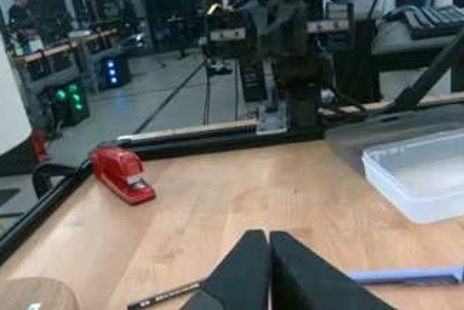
In standard image coordinates, is the x value of the blue pen seen at <449, 275> less than half the image width?
no
Poking the blue pen seen at <449, 275> so it moves toward the image's vertical centre line: right or left side?
right
